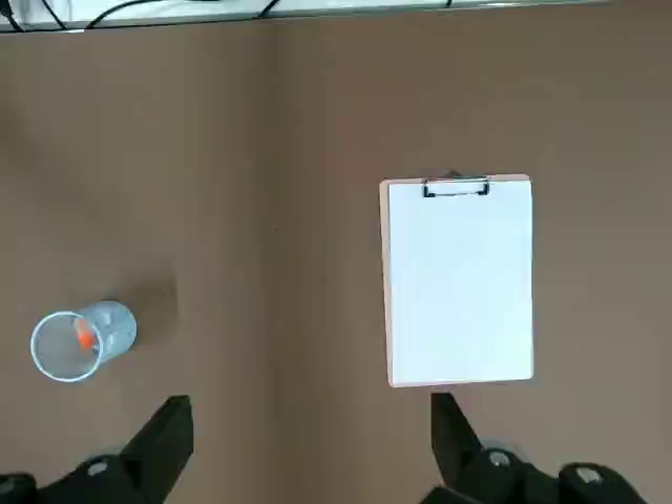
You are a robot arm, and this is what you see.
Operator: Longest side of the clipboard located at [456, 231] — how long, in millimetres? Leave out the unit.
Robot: 314
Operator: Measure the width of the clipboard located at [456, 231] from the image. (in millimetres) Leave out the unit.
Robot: 221
